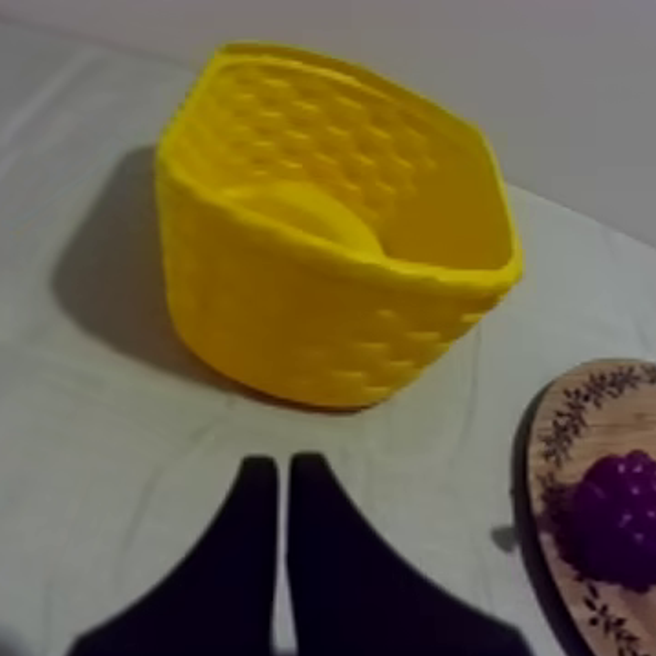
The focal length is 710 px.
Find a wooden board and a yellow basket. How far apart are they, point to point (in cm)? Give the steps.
Wooden board: pixel (622, 405), depth ≈ 46.1 cm
Yellow basket: pixel (314, 314), depth ≈ 32.6 cm
Gap in the image plane ≈ 23.8 cm
Depth gap = 46.1 − 32.6 = 13.5 cm
Distance = √(gap in the image plane² + depth gap²) = √(23.8² + 13.5²) = 27.4 cm
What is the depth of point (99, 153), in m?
0.517
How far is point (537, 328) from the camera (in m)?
0.516
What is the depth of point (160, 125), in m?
0.565
